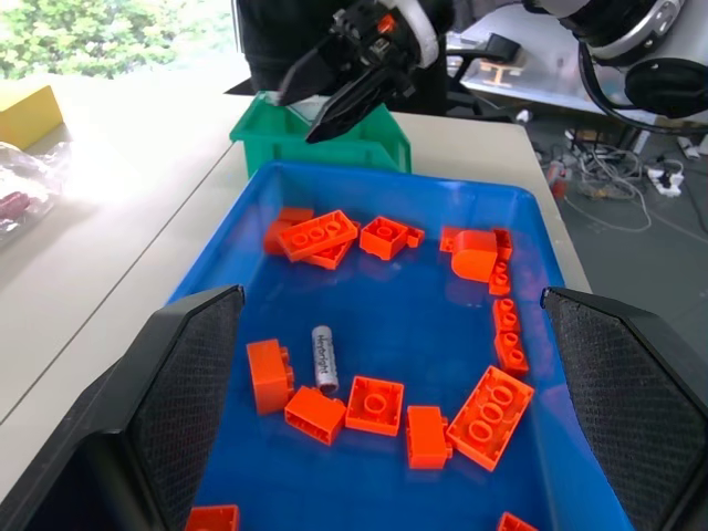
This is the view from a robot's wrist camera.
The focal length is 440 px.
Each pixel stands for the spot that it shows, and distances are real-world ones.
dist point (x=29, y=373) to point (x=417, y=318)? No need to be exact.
~0.26 m
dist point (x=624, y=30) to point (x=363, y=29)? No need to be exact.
~0.18 m
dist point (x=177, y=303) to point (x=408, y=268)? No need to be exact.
~0.28 m
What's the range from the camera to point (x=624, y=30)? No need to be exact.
~0.29 m
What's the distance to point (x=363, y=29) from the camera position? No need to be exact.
~0.29 m
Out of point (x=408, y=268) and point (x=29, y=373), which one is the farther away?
point (x=408, y=268)
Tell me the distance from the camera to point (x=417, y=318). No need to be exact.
~0.31 m
